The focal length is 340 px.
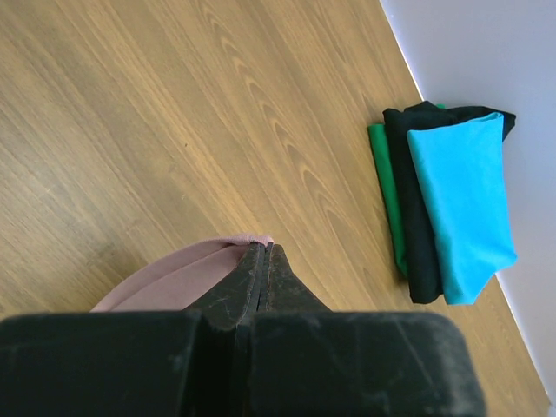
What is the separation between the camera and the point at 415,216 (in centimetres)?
44.2

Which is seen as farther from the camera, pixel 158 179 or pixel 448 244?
pixel 448 244

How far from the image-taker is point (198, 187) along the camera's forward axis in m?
0.312

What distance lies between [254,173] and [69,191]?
167 mm

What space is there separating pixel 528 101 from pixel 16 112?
61.2cm

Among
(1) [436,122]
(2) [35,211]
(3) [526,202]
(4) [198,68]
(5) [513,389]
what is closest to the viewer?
(2) [35,211]

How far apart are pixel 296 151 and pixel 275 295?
316 millimetres

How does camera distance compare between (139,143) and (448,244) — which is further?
(448,244)

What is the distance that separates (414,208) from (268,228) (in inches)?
8.23

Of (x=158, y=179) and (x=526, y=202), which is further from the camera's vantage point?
(x=526, y=202)

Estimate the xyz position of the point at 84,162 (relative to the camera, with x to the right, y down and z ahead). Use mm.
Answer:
(-149, -39, 257)

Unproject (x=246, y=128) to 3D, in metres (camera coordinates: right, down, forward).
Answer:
(-0.035, -0.088, 0.350)

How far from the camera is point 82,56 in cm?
26.2

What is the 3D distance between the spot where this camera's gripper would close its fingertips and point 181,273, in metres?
0.081

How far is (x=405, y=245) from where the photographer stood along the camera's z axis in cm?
45.5

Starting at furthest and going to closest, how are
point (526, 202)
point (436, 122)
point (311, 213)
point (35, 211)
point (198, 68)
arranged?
point (526, 202)
point (436, 122)
point (311, 213)
point (198, 68)
point (35, 211)

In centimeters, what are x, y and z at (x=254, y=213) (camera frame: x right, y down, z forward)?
(-2.6, 0.0, 34.6)

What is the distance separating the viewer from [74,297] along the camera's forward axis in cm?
24.5

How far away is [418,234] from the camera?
0.441 metres

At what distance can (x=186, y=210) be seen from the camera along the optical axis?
302 millimetres

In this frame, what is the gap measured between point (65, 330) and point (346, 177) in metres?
0.420

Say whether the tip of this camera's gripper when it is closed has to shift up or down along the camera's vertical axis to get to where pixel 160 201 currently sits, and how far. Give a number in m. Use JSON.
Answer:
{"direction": "up", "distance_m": 0.027}

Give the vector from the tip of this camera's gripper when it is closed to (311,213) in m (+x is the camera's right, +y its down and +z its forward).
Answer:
(0.042, -0.016, 0.243)

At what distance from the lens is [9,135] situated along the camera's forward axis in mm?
231

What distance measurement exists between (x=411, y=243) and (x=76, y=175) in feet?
1.255

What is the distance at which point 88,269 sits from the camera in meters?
0.252

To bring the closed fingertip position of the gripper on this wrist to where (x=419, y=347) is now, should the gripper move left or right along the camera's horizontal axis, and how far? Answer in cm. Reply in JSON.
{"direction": "right", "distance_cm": 1.9}
